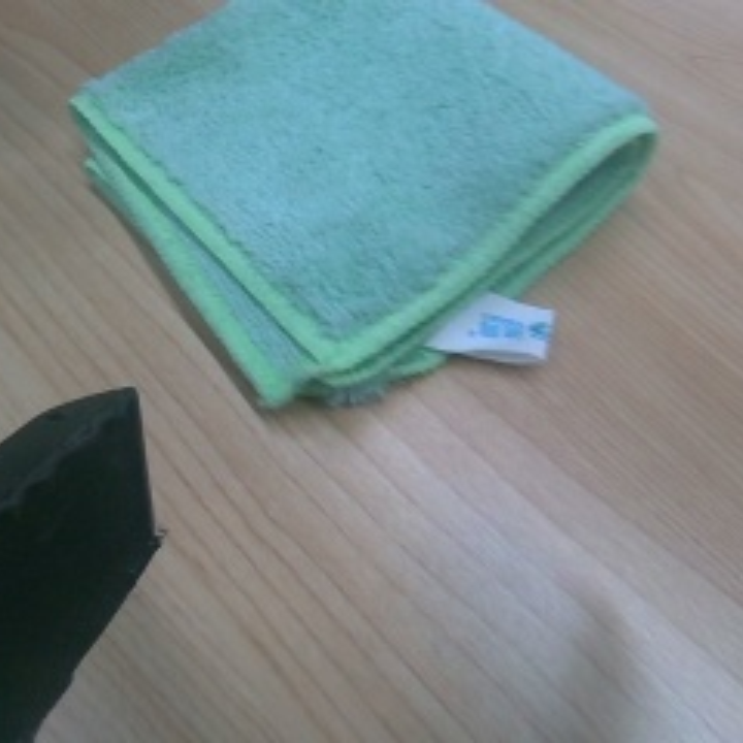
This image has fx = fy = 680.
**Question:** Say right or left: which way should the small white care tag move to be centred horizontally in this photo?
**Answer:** Left.

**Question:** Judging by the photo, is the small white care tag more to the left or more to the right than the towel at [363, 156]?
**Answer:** Right.

